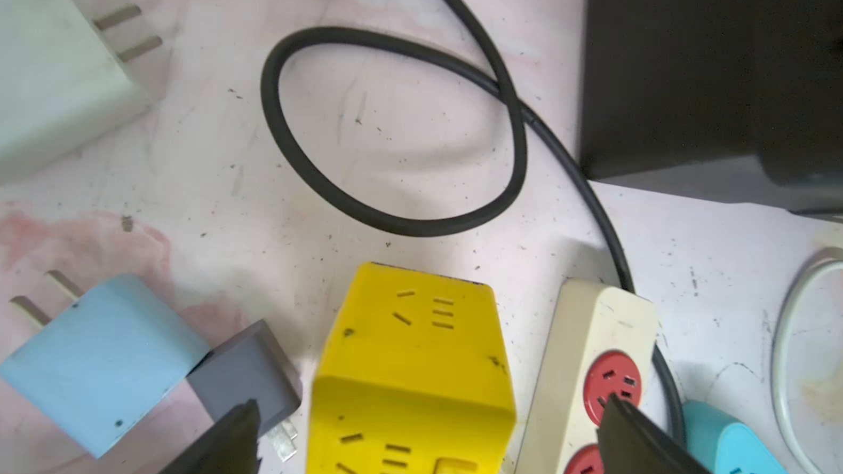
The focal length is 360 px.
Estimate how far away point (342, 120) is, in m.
0.175
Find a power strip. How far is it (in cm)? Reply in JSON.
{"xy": [597, 359], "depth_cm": 18.5}
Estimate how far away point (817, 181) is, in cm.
10.7
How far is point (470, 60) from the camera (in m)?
0.197
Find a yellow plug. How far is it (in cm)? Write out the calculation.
Location: (412, 393)
Edge pixels: (314, 381), (514, 420)
Size in the image = sqrt((514 - 314)**2 + (420 - 381)**2) = 204 px
True size ~ 5.1 cm
Distance from the camera = focal length * true size / size in the image = 360 * 5.1 / 204 = 9.0 cm
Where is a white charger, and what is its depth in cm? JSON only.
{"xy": [31, 86], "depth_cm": 11.9}
